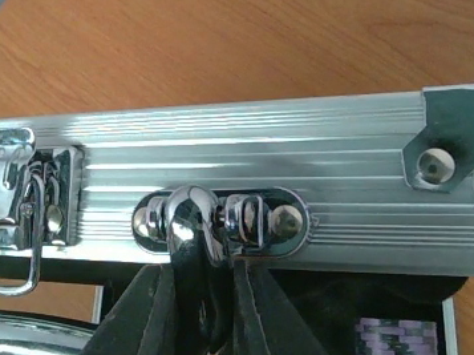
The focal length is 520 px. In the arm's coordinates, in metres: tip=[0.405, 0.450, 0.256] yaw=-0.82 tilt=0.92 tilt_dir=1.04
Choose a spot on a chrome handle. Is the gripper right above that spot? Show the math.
Chrome handle: at (12, 342)
Where the gripper would land: (202, 290)
Offset right in the image ≈ -0.041 m
Offset up in the image ≈ -0.010 m
Image right, in the arm's axes = (cos(yaw), sin(yaw)) = (cos(-0.82), sin(-0.82)) = (0.682, -0.731)
Image up, in the arm's axes = (-sin(yaw), cos(yaw)) = (0.731, 0.682)
Move = offset right × image right + offset up × image up = -0.041 × (0.682, -0.731) + (-0.010) × (0.731, 0.682) = (-0.035, 0.023) m
Goal = tip + move = (0.405, 0.450) + (-0.035, 0.023) = (0.370, 0.473) m
Length of the move = √((-0.035)² + 0.023²) = 0.042 m
Lined up (within 0.02 m)? 0.042 ≥ 0.02, so no
